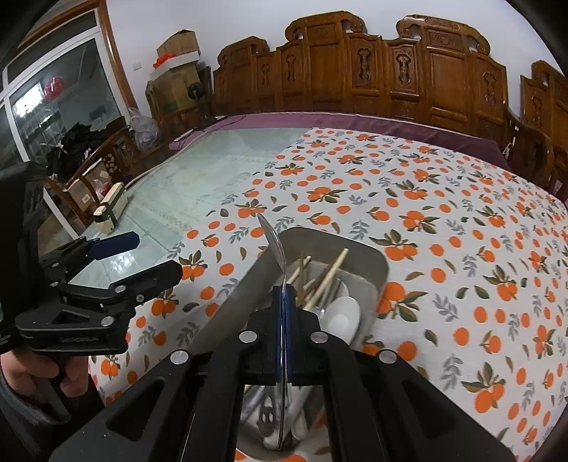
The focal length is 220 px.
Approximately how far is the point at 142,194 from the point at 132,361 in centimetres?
53.5

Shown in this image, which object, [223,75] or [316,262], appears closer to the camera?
[316,262]

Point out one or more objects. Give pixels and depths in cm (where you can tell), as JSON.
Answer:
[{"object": "steel spoon", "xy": [272, 242]}, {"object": "tray", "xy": [355, 245], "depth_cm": 20.8}]

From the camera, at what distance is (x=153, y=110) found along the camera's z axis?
1469mm

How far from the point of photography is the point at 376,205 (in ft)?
1.023

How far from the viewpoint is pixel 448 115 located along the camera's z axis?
711 mm

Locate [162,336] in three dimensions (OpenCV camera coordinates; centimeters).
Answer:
(-15.4, 12.3, 23.0)

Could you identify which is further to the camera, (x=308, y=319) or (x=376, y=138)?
(x=376, y=138)

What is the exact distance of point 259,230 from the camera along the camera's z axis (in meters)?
0.329

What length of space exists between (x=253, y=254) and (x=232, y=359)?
23.4 cm

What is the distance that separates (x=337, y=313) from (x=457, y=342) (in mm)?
142

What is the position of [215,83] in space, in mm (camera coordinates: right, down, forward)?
(-583, -1362, 1482)

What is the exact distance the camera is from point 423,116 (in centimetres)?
80.6

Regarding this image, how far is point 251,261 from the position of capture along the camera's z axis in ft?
0.953

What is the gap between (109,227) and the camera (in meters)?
0.452

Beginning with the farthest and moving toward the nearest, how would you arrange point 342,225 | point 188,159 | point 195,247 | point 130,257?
point 188,159 > point 130,257 > point 195,247 > point 342,225

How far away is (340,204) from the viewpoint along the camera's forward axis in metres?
0.333

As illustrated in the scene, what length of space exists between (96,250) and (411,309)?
32.5 centimetres
